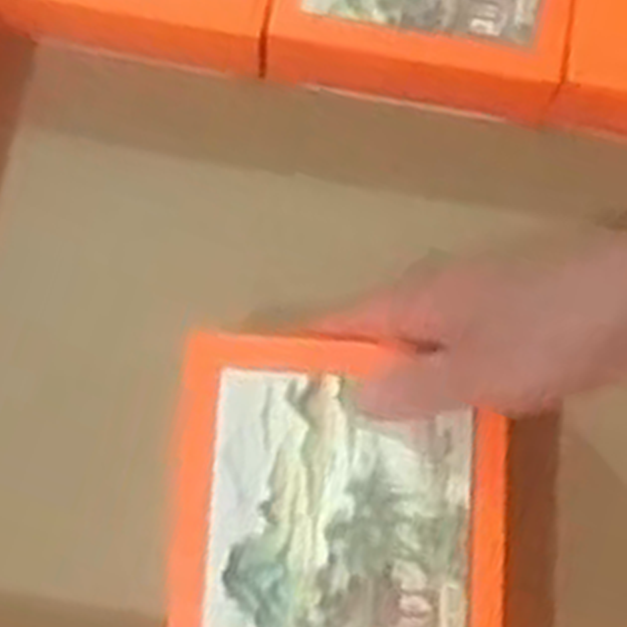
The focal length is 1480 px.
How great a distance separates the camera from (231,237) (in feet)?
1.97

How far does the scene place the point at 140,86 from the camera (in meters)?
0.59

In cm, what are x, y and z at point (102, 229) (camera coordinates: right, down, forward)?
(-8.4, -3.3, 59.1)

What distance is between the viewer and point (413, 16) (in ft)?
1.82

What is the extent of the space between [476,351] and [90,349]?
17.1 cm

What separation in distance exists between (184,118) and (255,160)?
33 mm

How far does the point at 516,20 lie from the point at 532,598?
217 millimetres

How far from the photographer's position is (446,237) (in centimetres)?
59.9

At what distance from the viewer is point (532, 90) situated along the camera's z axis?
0.56 meters

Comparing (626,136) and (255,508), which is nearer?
(255,508)

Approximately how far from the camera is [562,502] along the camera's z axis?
1.867 ft

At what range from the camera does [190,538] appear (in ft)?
1.70

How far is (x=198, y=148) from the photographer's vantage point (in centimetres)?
59.6

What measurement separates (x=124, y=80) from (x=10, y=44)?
0.153 ft

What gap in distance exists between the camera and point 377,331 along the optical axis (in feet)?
1.70

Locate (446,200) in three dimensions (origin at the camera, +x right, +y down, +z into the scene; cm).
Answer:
(5.4, -4.6, 59.9)

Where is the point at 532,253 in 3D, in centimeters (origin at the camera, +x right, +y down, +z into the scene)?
(8.8, -2.4, 59.6)

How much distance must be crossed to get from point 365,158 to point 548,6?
0.10m

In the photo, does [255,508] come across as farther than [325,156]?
No

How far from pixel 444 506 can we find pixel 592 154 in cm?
16.8
